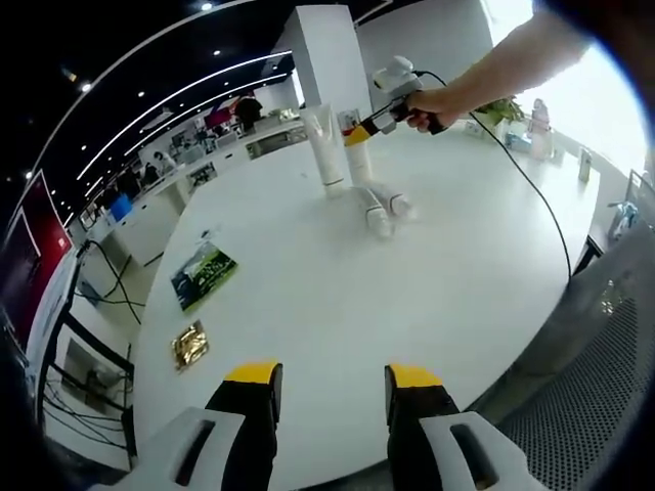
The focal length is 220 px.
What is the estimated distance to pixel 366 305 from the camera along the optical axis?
0.23 m

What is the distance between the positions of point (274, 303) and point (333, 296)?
0.07 m

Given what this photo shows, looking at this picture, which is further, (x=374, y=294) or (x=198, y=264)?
(x=198, y=264)

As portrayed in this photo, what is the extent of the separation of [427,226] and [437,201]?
8.7 cm

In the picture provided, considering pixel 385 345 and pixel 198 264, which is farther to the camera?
pixel 198 264

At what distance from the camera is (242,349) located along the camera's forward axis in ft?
0.70

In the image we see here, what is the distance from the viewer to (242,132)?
3.14 m

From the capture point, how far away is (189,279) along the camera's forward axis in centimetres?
32.8

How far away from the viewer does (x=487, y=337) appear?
0.17 m

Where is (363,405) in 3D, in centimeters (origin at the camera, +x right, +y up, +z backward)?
(2.4, -11.6, -15.4)

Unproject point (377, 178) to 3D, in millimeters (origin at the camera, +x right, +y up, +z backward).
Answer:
(94, 199, -453)

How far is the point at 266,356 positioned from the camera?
205mm

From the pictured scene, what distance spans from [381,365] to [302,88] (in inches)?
129.27

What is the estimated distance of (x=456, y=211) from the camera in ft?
1.03

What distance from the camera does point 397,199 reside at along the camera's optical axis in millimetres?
317

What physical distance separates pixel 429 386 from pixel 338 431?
0.359ft

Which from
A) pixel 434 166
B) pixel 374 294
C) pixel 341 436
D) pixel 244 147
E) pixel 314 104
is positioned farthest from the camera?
pixel 314 104

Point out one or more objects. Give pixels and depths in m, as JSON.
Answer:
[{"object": "green packet", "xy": [206, 275], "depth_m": 0.323}, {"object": "tall white tube", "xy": [328, 151], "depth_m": 0.345}, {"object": "white table", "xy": [339, 297], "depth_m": 0.242}, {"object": "gold sachet", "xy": [189, 349], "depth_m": 0.224}]
